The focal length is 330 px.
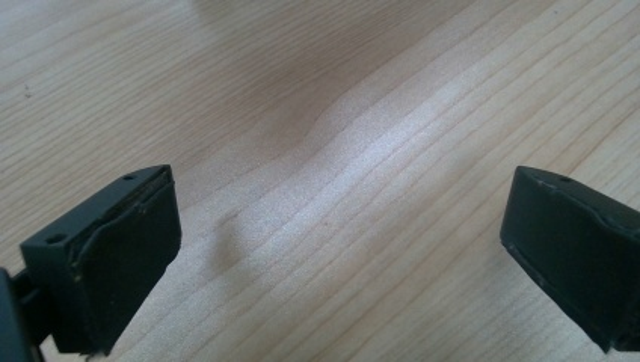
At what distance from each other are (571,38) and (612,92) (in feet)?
0.09

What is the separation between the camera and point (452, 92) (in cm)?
12.7

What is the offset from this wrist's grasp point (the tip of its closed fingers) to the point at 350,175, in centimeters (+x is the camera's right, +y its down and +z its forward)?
(0.1, -0.4, 0.7)

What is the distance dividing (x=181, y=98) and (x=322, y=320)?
0.325 ft

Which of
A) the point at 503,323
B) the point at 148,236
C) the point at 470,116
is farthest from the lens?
the point at 470,116

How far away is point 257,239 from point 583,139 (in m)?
0.12

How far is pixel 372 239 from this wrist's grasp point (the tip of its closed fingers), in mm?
19

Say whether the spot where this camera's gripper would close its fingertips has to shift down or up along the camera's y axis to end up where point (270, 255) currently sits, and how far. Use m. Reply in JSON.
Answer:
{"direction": "down", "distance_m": 0.023}

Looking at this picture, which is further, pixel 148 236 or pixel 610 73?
pixel 610 73

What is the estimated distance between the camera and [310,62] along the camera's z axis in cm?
13.3

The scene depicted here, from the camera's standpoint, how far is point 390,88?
0.13 meters

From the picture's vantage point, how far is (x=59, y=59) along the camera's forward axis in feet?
0.45

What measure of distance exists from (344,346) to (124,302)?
2.57 inches

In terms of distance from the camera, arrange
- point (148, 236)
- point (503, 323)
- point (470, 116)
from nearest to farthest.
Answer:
point (148, 236), point (503, 323), point (470, 116)

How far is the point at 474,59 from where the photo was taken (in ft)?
0.43

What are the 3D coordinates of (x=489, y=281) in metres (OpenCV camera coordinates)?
(0.055, 0.033, 0.106)

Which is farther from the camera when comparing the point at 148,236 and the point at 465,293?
the point at 465,293

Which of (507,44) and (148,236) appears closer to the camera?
(148,236)

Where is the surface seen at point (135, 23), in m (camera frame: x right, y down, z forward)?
(-0.081, -0.069, 0.143)

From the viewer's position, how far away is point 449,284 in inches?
4.19

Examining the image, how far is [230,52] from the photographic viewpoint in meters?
0.14

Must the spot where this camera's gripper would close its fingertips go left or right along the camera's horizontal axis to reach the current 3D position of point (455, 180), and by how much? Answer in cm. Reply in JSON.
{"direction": "right", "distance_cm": 3.8}

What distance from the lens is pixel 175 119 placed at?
128 mm

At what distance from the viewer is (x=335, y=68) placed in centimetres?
13.2

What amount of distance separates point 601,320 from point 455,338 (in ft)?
0.15

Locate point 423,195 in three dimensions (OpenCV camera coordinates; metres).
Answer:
(0.036, 0.005, 0.115)

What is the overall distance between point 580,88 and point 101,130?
0.19m
